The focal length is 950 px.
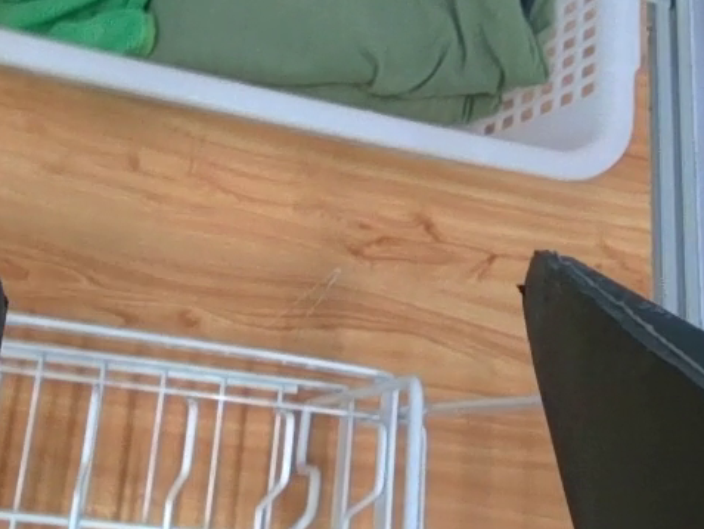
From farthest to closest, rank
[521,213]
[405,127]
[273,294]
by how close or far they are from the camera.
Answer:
[521,213], [273,294], [405,127]

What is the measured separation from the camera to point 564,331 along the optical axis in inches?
5.42

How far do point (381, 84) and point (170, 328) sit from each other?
16.0 cm

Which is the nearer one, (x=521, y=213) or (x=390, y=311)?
(x=390, y=311)

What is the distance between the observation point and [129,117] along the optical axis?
1.559 feet

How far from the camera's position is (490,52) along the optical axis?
0.49m

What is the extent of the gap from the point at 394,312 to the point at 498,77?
0.13 metres

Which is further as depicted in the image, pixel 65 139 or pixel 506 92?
pixel 506 92

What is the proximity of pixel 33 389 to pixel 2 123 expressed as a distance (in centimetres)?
13.0

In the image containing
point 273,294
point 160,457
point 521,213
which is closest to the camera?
point 160,457

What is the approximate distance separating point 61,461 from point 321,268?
158 mm

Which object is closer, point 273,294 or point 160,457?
point 160,457

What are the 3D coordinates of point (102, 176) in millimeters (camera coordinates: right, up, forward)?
(-125, 44, 465)

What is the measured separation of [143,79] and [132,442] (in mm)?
173

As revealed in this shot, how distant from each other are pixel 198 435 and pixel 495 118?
22.4 cm

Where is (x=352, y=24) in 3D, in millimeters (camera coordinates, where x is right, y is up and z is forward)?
(0, 121, 474)

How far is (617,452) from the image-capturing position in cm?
11.9

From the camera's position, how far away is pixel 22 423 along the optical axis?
0.43 m

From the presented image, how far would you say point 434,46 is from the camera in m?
0.49

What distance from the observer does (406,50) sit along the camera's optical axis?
0.49 metres

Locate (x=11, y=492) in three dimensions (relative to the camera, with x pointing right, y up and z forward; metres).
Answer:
(-0.151, -0.101, 0.420)

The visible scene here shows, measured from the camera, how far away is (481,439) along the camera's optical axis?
1.657ft

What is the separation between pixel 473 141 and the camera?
41.7cm
